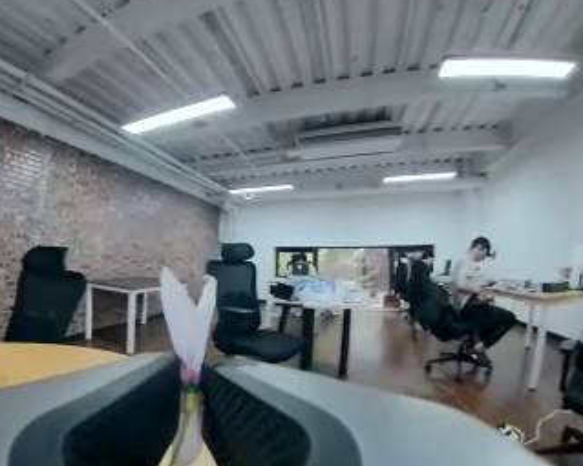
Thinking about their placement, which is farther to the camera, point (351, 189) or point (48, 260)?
point (351, 189)

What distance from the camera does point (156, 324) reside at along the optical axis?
3.462 meters

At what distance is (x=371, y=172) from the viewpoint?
15.829 ft

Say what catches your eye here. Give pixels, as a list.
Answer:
- small pale pink flower (189,304)

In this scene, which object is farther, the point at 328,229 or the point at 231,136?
the point at 328,229

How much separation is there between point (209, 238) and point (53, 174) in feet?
11.892

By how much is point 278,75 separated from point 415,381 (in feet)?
9.763

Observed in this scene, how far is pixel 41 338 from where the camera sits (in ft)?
2.990

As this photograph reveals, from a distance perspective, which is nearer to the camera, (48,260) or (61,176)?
(48,260)

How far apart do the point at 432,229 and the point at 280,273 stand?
2.781m

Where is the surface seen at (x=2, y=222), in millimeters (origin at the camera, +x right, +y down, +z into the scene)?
(-2385, -60, 1483)

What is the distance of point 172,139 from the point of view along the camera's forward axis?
10.840ft

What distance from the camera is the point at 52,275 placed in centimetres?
99.4

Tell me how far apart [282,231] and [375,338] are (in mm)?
2463

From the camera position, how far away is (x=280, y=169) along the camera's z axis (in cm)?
474.6

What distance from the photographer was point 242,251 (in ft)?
6.623

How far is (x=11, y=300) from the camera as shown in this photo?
1563 mm

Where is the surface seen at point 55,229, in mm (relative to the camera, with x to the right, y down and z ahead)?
(-2285, -7, 2052)
